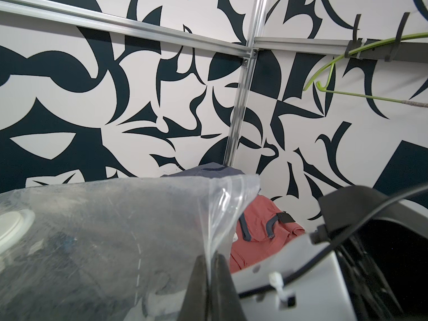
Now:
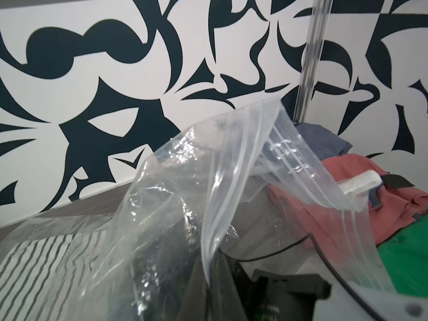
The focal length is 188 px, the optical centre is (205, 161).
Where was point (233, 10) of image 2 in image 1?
[178, 71]
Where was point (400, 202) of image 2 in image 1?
[285, 233]
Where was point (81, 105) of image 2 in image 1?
[6, 122]
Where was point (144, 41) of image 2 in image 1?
[93, 76]
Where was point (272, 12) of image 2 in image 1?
[209, 79]
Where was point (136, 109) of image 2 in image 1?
[72, 135]
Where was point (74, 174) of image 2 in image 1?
out of view
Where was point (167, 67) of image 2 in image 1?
[112, 102]
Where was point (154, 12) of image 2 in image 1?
[107, 56]
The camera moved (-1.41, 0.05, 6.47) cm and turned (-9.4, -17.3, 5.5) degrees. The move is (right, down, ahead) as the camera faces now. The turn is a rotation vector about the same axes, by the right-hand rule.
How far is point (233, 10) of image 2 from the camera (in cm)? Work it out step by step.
Match in image 1: (178, 71)
Lens distortion: small, but non-square pixels can throw off triangulation
Estimated depth ≈ 46.4 cm
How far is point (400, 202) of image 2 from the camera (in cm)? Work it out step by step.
Match in image 1: (285, 233)
Lens distortion: small, but non-square pixels can throw off triangulation
Estimated depth ≈ 36.5 cm
